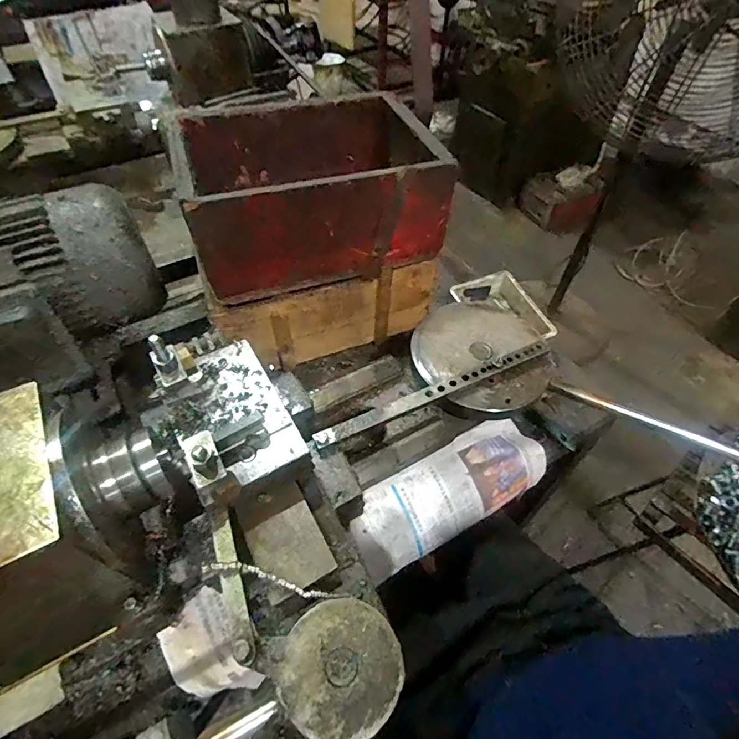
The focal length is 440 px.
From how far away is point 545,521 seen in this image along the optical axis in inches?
52.41

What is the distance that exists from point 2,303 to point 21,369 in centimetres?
8.8

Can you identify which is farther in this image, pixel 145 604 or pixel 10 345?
pixel 10 345

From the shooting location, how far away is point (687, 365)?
178.5 cm

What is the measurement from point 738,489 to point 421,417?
496 millimetres

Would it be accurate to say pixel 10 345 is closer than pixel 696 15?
Yes

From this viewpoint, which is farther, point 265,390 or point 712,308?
point 712,308

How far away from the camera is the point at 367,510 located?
0.580 m

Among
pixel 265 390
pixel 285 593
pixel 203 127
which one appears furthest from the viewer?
pixel 203 127

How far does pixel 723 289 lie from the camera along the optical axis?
1906 mm

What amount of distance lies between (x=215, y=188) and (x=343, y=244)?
0.874ft

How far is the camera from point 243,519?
449 millimetres

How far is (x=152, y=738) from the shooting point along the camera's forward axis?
51.5cm

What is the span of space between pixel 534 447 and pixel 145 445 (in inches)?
20.09

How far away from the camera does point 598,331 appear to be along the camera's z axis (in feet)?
6.043

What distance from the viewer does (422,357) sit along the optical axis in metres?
0.605

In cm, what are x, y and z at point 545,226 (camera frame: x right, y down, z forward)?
(92.8, -75.6, 233.5)

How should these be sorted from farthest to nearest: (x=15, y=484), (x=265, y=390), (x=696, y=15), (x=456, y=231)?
1. (x=456, y=231)
2. (x=696, y=15)
3. (x=265, y=390)
4. (x=15, y=484)

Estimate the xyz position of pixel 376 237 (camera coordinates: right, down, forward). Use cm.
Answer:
(1.1, -18.6, 62.5)

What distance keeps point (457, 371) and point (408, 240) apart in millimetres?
212

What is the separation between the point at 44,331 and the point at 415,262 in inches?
19.65

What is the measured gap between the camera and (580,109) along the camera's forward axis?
2295 mm

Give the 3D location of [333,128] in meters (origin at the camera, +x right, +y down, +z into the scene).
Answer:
(-0.059, -0.391, 0.718)
